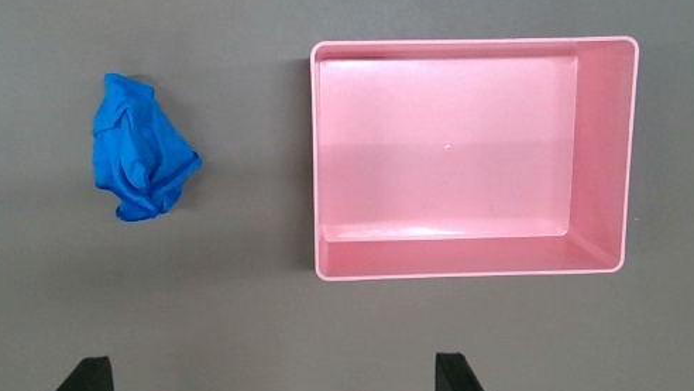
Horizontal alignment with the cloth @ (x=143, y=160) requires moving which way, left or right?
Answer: left
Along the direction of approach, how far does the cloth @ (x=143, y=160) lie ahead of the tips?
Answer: roughly 41.7 cm
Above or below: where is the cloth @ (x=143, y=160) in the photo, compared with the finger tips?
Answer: above
